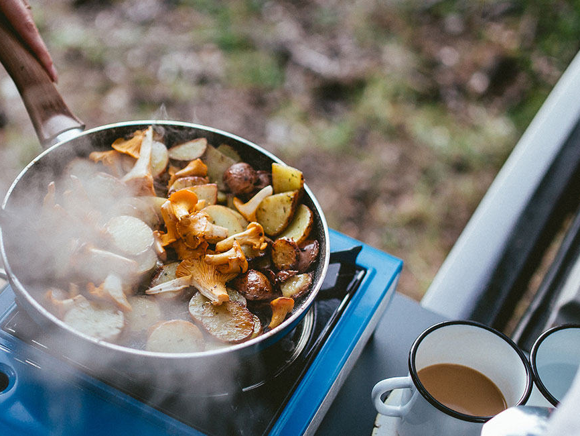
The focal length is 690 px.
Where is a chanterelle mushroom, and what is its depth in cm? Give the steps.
Pixel: (141, 168)
Endpoints: (138, 194), (149, 126)
Apparent size = sqrt((149 - 138)^2 + (194 - 126)^2) = 69 px
True size ≈ 5.7 cm
Distance = focal length * true size / apparent size = 690 * 5.7 / 69 = 57.0 cm
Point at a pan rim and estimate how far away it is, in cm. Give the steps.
Pixel: (172, 355)
Endpoints: (3, 206), (322, 280)
Apparent size = sqrt((322 - 3)^2 + (280 - 206)^2) = 327 px
True size ≈ 22.1 cm
Distance = focal length * true size / apparent size = 690 * 22.1 / 327 = 46.6 cm
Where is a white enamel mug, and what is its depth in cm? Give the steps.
Pixel: (559, 359)
Endpoints: (544, 398), (572, 324)
Apparent size = sqrt((572 - 544)^2 + (398 - 324)^2) = 79 px
True size ≈ 6.1 cm
Distance = focal length * true size / apparent size = 690 * 6.1 / 79 = 53.3 cm
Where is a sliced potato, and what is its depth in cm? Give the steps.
Pixel: (223, 318)
Endpoints: (189, 305), (257, 333)
Apparent size = sqrt((257 - 189)^2 + (333 - 305)^2) = 74 px
True size ≈ 5.3 cm
Distance = focal length * true size / apparent size = 690 * 5.3 / 74 = 49.4 cm
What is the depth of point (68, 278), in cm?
52.3
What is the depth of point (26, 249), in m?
0.53
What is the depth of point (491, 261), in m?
0.74
